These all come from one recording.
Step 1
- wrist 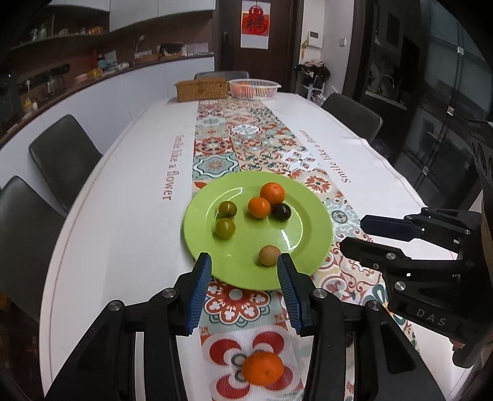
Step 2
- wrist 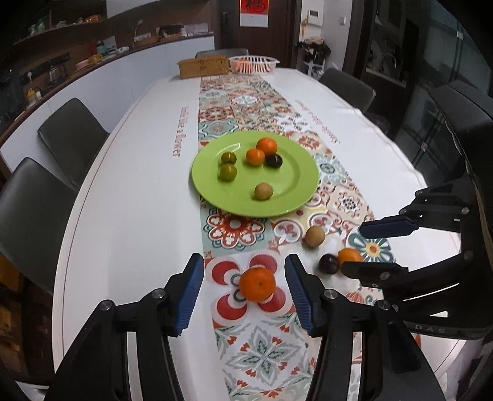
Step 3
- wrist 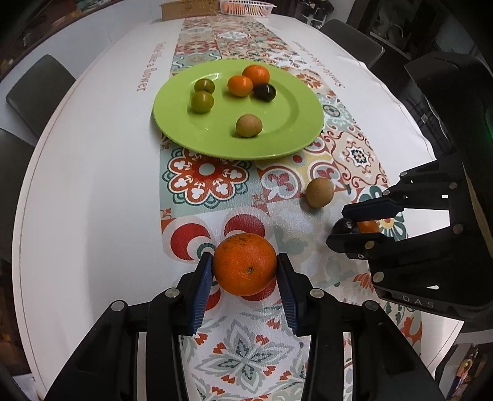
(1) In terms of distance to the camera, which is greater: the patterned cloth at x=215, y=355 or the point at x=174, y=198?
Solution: point at x=174, y=198
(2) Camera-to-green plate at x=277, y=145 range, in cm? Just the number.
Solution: 18.4
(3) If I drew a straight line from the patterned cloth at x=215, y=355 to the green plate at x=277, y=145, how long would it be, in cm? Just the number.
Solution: 20.6
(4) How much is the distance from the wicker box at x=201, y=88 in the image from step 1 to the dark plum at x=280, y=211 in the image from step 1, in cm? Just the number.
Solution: 80.0
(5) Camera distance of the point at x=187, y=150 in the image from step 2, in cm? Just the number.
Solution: 38.0
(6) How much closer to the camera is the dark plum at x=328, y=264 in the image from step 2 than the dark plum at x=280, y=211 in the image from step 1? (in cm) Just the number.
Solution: 6.5
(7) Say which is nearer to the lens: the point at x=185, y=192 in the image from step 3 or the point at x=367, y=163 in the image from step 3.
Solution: point at x=185, y=192 in the image from step 3
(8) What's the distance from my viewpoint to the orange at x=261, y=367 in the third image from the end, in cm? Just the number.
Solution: 13.0
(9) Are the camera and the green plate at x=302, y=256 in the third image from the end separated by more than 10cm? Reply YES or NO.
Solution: YES.
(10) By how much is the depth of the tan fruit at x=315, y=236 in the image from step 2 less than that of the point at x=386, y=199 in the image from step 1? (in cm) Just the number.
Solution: 11.3
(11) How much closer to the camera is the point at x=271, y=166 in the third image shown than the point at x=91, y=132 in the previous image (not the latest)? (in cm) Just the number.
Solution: 52.3
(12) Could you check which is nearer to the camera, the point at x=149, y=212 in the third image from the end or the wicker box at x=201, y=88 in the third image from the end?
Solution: point at x=149, y=212 in the third image from the end
